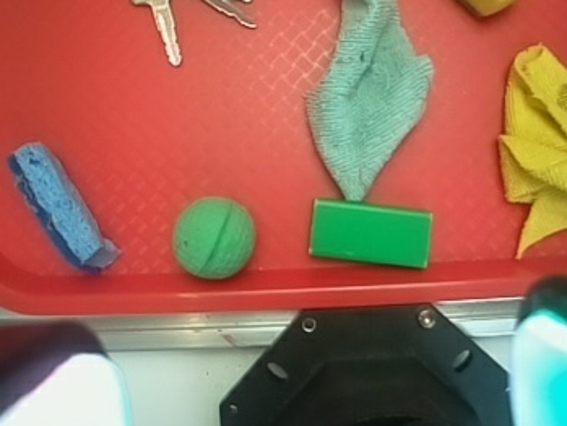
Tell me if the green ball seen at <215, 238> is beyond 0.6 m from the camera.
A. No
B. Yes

A. No

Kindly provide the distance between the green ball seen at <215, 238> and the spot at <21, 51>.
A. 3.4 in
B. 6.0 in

B. 6.0 in

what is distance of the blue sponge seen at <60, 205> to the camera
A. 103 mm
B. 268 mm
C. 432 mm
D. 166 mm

B. 268 mm

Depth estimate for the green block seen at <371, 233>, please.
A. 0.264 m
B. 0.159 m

A. 0.264 m

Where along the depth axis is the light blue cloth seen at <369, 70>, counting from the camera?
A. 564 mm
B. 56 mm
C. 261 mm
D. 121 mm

C. 261 mm

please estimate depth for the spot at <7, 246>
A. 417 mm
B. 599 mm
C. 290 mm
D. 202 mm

C. 290 mm

